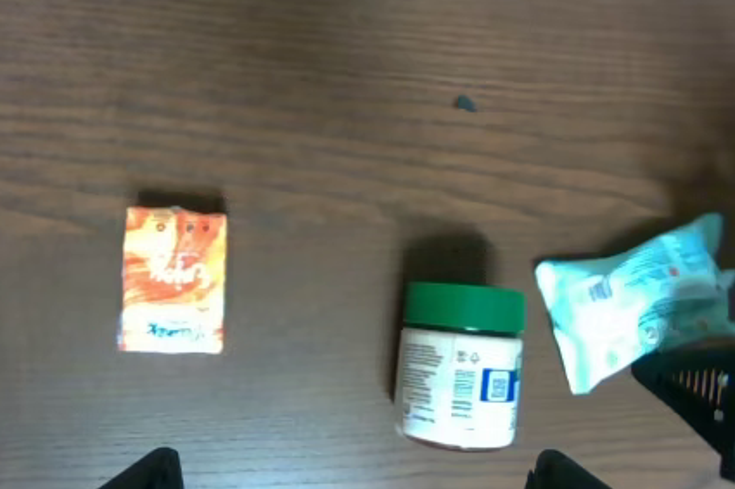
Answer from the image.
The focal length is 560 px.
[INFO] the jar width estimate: 0.063 m
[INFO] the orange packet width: 0.050 m
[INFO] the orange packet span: 0.075 m
